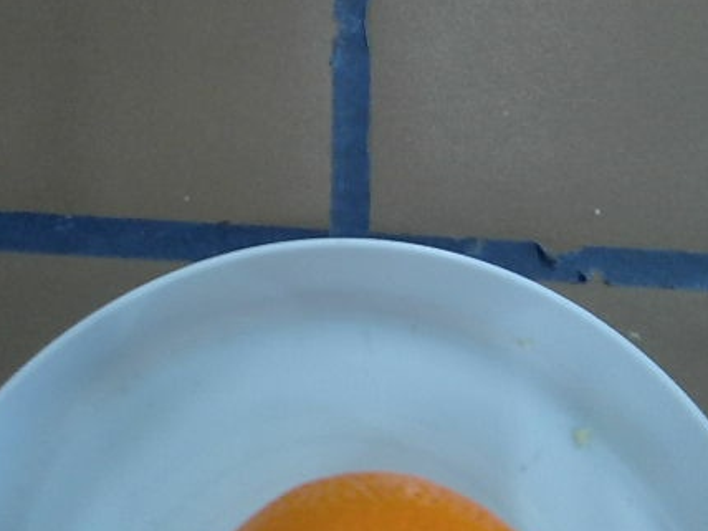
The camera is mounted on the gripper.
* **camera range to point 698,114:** 20.5 cm
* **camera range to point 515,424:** 17.7 cm
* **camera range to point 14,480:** 15.4 cm
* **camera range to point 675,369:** 19.0 cm
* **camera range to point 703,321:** 19.3 cm
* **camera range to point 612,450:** 17.7 cm
